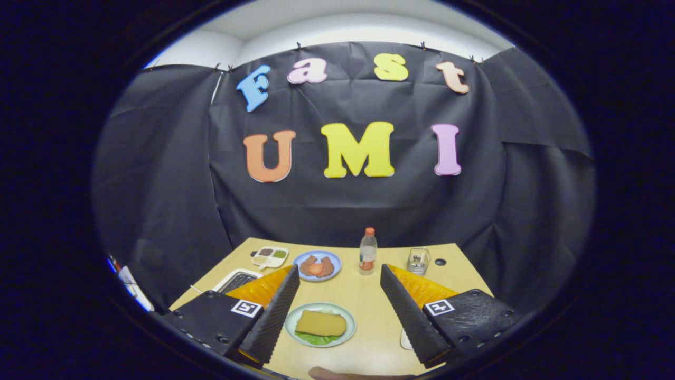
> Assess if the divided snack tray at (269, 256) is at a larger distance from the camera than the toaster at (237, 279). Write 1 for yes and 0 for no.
1
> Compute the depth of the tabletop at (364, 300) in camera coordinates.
44.7 cm.
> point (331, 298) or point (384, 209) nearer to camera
Point (331, 298).
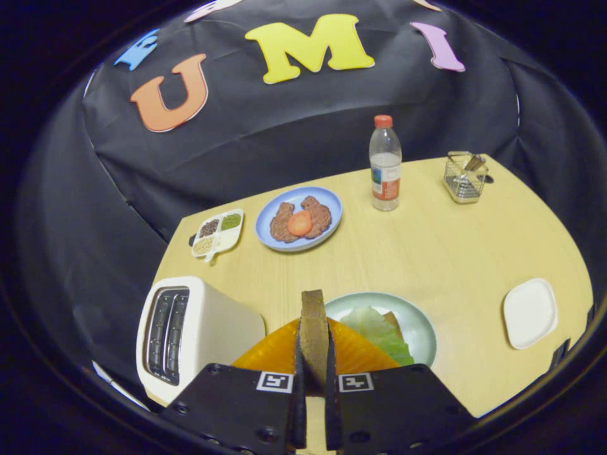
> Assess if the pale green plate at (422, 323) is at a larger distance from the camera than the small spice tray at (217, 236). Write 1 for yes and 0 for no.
0
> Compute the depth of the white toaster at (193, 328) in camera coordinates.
15.9 cm.
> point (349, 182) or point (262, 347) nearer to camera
Point (262, 347).
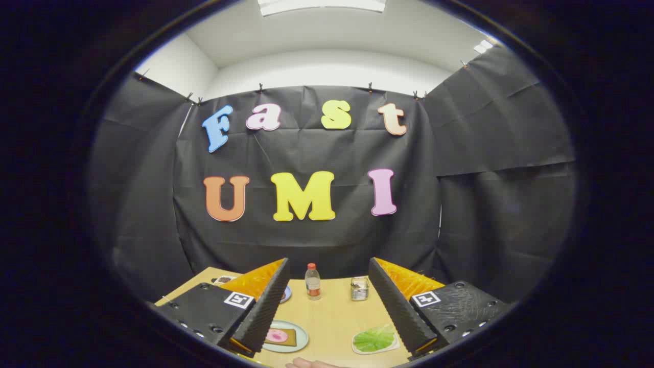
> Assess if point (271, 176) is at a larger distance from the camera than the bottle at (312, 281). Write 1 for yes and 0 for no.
1
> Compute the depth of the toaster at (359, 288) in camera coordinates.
56.9 cm.
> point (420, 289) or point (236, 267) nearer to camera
Point (420, 289).
